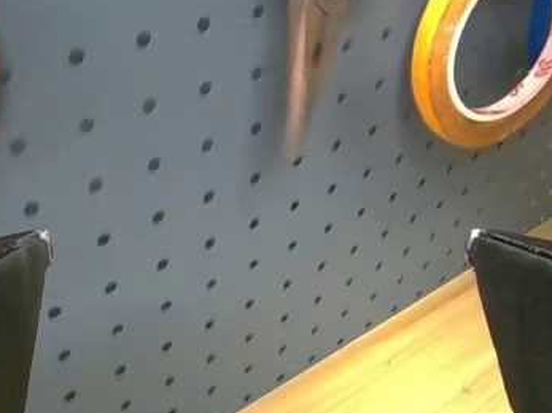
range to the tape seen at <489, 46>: 33cm
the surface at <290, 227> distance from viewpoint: 30cm
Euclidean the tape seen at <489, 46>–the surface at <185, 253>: 19cm
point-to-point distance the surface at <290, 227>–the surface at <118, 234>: 9cm
